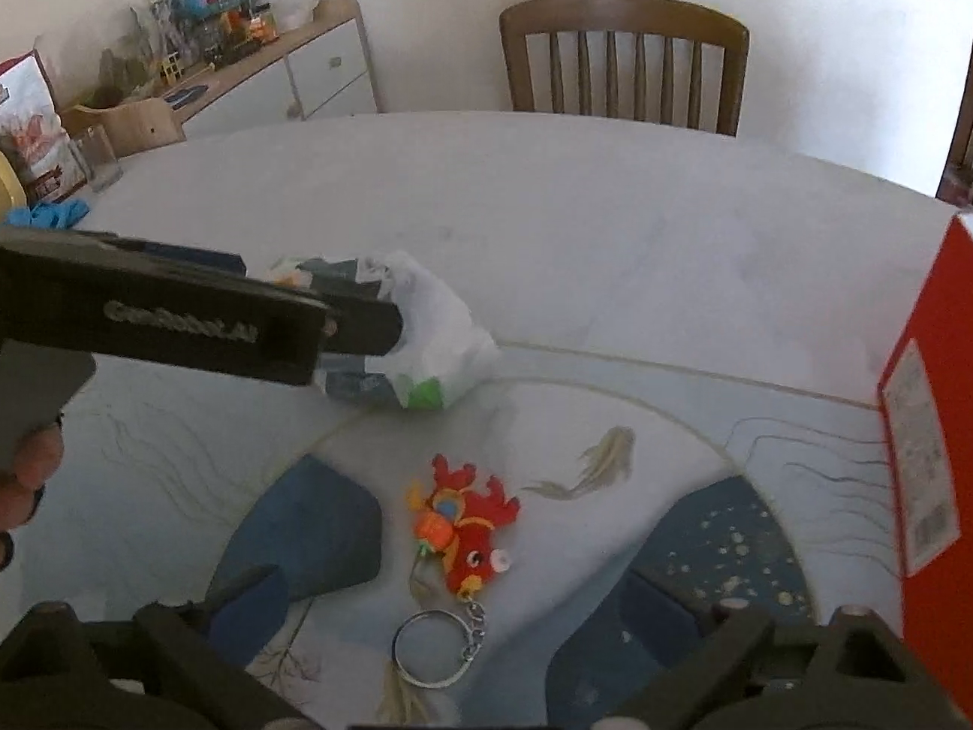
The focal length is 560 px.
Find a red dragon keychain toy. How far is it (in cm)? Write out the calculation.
Pixel: (459, 520)
Opposite edges: (429, 689), (470, 464)
Span in the image = √((470 - 429)² + (689 - 464)²) = 229 px
True span ≈ 8.6 cm
Depth = focal length × true span / span in the image = 560 × 8.6 / 229 = 21.0 cm
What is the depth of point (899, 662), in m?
0.060
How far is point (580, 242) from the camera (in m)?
0.316
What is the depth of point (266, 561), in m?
0.220
